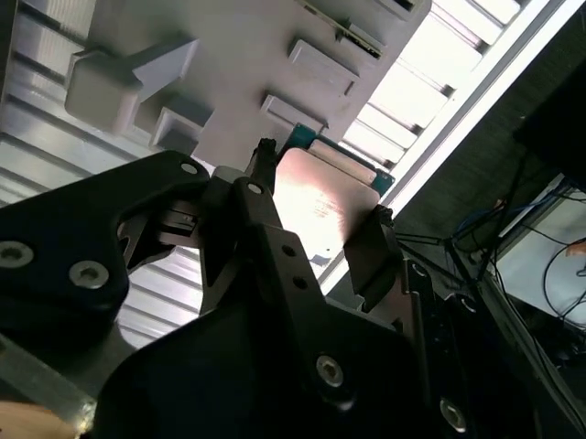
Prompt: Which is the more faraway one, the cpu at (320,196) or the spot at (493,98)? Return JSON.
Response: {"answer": "spot at (493,98)"}

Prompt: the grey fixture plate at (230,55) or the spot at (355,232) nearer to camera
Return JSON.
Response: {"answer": "spot at (355,232)"}

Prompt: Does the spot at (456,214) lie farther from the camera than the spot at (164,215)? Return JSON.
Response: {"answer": true}

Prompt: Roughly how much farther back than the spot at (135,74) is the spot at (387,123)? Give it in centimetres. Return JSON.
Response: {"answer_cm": 14.5}

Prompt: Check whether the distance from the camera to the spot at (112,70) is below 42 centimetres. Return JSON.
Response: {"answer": true}

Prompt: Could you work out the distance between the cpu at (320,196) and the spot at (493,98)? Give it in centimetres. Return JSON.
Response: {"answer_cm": 25.0}

